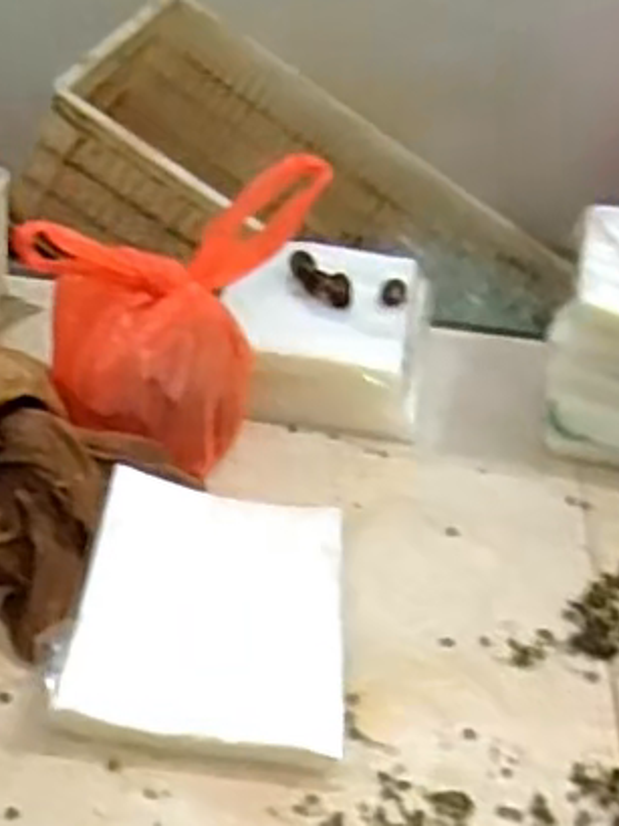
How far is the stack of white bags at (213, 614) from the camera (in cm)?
70.5
